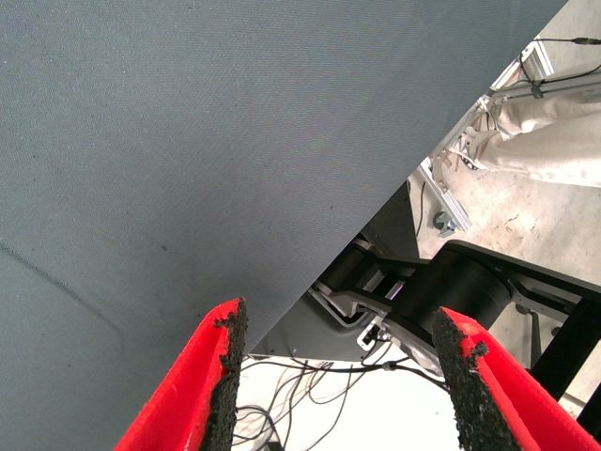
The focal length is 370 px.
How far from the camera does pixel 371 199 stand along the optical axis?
25.6cm

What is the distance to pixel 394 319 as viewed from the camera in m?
0.52

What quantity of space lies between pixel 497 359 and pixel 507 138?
4.965 feet

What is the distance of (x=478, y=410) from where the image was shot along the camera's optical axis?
73 millimetres

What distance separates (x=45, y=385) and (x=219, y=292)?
10.0 centimetres

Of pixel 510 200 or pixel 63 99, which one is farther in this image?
pixel 510 200

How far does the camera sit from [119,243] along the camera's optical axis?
0.19m

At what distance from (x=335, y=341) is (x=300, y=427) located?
606mm

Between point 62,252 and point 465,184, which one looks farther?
point 465,184

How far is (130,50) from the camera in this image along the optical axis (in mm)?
180

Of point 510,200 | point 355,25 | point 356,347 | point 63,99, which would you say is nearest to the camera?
point 63,99

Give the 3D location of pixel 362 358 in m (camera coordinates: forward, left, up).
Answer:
(1.022, -0.158, -0.362)

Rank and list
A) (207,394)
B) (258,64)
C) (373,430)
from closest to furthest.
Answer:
1. (207,394)
2. (258,64)
3. (373,430)

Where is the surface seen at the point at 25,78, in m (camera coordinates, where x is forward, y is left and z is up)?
(0.165, 0.128, 0.069)

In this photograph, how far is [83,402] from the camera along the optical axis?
0.20 meters

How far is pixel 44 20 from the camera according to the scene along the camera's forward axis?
0.17m

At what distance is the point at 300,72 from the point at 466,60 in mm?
138

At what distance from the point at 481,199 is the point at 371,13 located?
1570mm

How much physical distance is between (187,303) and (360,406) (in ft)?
4.81

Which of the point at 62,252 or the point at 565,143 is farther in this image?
the point at 565,143

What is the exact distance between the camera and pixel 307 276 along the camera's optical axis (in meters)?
0.24

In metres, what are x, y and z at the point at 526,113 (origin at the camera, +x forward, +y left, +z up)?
(1.261, -0.766, 0.405)

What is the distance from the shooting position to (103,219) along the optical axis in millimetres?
188
